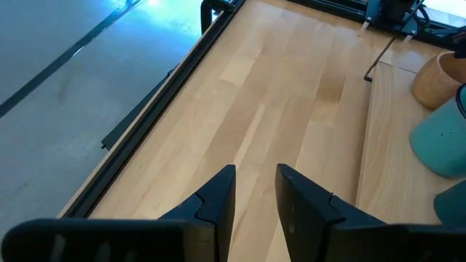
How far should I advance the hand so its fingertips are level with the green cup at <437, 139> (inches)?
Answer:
7.7 inches
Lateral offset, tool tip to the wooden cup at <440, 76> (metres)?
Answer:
right 0.315 metres
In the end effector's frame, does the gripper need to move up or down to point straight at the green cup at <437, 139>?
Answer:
down
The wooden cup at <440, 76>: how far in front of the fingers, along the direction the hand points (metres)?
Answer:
0.283 metres
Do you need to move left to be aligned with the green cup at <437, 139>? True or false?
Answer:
false
